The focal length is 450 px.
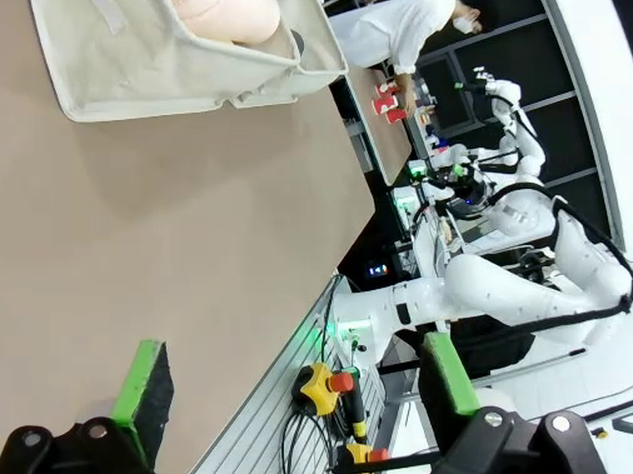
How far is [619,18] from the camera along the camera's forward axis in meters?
3.270

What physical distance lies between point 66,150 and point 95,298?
0.127 metres

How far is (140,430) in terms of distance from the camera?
0.367 ft

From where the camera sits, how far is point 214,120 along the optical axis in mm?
575

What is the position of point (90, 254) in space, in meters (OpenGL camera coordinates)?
(-0.183, -0.015, -0.337)

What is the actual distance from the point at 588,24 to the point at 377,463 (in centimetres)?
435.7

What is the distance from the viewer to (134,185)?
15.95 inches

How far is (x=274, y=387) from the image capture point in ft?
2.602

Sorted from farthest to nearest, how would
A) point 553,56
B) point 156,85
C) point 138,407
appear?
point 553,56
point 156,85
point 138,407

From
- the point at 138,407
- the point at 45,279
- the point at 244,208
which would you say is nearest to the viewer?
the point at 138,407

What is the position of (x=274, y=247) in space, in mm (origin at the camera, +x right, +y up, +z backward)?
(-58, -14, -628)

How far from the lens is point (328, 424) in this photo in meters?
0.919

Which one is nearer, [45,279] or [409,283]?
[45,279]

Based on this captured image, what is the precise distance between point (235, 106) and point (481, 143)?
4.210 metres

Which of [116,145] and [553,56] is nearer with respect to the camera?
[116,145]

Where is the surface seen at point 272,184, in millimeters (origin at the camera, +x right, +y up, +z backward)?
(-67, 79, -677)

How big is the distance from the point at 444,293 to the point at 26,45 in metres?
0.951

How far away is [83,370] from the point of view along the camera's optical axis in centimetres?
29.7

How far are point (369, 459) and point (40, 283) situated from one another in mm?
825

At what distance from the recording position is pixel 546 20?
12.226 ft

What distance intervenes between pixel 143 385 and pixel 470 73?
470.2 cm

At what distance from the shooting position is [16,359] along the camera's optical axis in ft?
0.816
